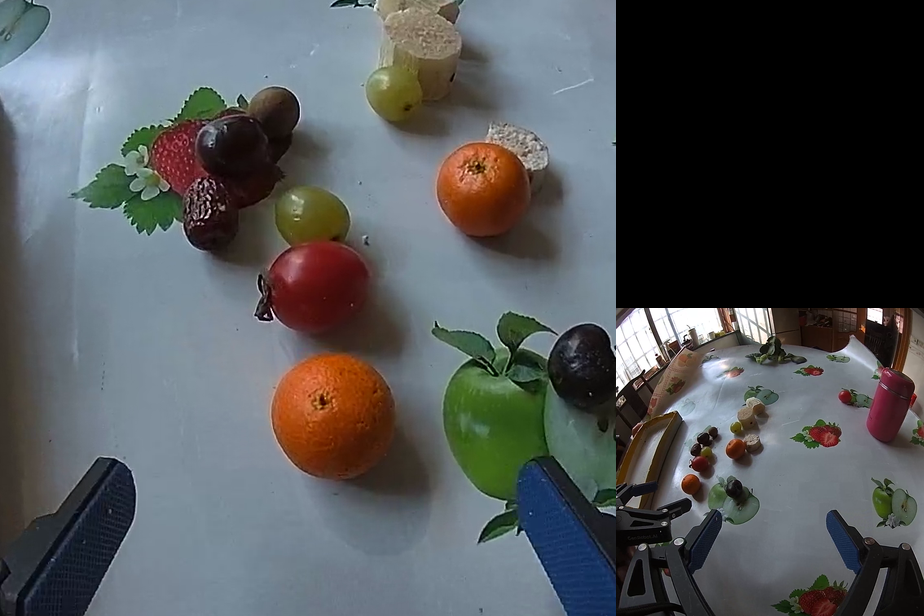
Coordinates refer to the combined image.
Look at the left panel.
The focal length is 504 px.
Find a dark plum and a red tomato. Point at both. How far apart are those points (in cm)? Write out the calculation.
Dark plum: at (586, 364), depth ≈ 14.7 cm
Red tomato: at (318, 285), depth ≈ 15.1 cm
Gap across the image ≈ 9.0 cm
Depth gap = 15.1 − 14.7 = 0.4 cm
Total distance = √(gap across the image² + depth gap²) = √(9.0² + 0.4²) = 9.0 cm
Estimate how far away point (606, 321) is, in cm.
17.3
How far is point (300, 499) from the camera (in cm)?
14.8
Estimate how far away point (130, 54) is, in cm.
21.9
